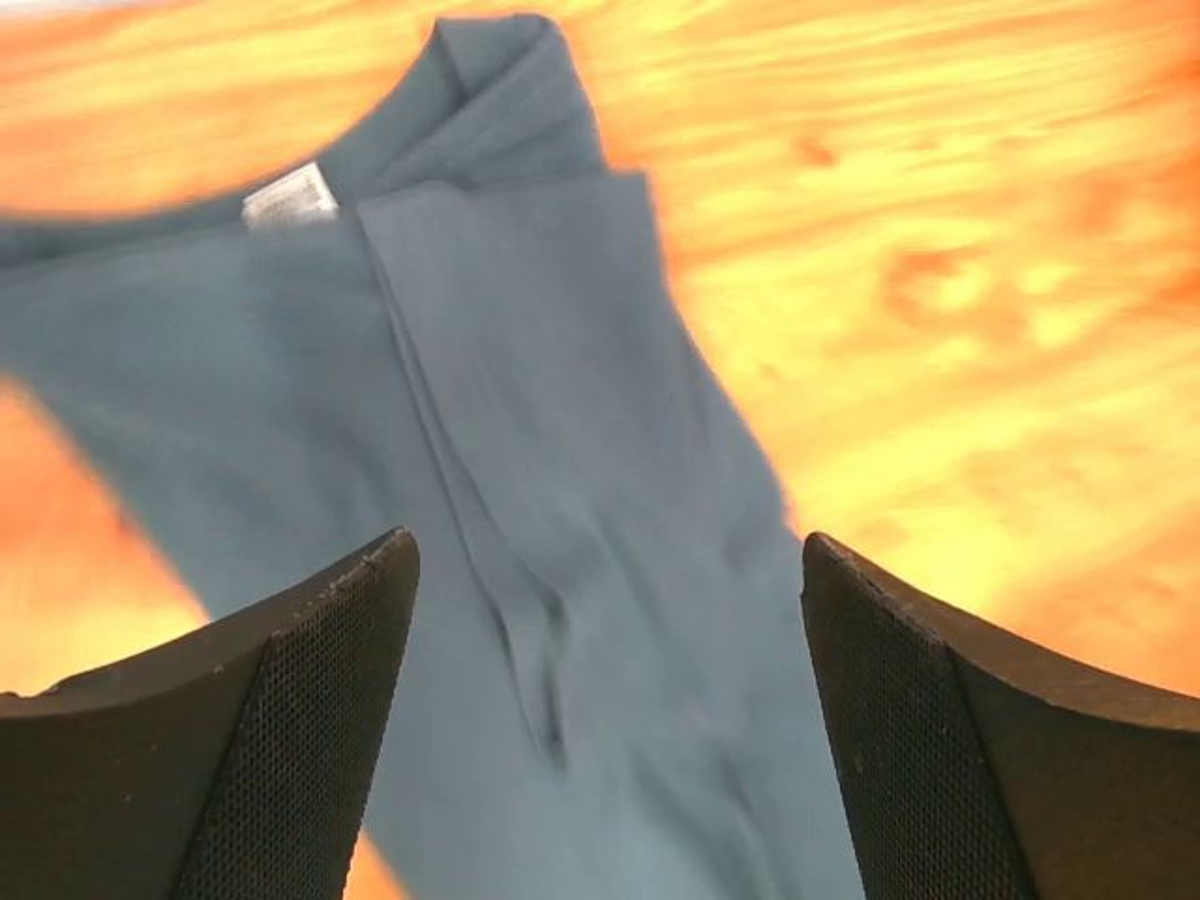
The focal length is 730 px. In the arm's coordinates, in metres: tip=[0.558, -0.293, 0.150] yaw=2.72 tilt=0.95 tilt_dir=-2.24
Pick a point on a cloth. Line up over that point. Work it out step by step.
Cloth: pixel (460, 364)
Spot straight below the gripper: (501, 527)
Error right in the image ≈ -0.016 m
Error up in the image ≈ 0.058 m
Image right, in the arm's axes = (cos(yaw), sin(yaw)) = (cos(2.72), sin(2.72)) = (-0.912, 0.409)
Image up, in the arm's axes = (-sin(yaw), cos(yaw)) = (-0.409, -0.912)
Move = error right * image right + error up * image up = -0.016 * (-0.912, 0.409) + 0.058 * (-0.409, -0.912) = (-0.009, -0.059) m
Target = tip + move = (0.558, -0.293) + (-0.009, -0.059) = (0.549, -0.352) m
Length of the move = sqrt((-0.009)^2 + (-0.059)^2) = 0.060 m
Already lined up (within 0.02 m)? 0.060 >= 0.02, so no
